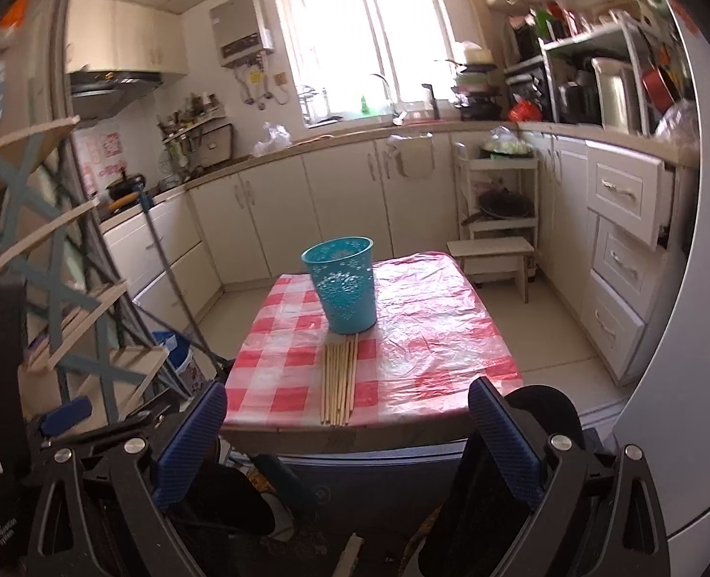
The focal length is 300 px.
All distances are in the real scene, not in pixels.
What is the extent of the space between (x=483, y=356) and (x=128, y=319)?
0.786 metres

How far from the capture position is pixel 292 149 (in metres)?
1.368

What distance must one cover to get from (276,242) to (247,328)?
0.515m

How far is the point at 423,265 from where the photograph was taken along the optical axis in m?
0.755

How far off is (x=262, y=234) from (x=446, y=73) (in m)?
1.611

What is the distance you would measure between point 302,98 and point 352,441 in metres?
2.010

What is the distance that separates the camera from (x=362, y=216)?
1.522 meters

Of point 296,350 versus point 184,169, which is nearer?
point 296,350

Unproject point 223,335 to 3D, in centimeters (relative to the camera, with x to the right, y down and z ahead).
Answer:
(-69.2, 24.4, 144.4)

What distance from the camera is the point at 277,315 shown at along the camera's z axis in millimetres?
683

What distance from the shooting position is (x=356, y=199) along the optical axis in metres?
1.476

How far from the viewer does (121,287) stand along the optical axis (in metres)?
0.403

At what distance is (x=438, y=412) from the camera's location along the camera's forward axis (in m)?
0.370

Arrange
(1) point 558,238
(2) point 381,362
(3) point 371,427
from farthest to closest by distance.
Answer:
(1) point 558,238 > (2) point 381,362 > (3) point 371,427

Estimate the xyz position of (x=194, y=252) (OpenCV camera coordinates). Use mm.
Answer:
(-945, -220, 1561)

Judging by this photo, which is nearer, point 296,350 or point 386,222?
point 296,350

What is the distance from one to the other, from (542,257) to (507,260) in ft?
0.874

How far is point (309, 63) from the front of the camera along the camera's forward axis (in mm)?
1577

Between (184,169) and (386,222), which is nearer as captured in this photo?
(386,222)

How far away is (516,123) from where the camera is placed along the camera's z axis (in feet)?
3.782

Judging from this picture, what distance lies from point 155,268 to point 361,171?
1.149m

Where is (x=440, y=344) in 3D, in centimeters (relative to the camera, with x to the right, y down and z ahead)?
(15.1, 9.8, 50.0)

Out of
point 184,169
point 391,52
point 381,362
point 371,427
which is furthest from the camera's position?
point 184,169
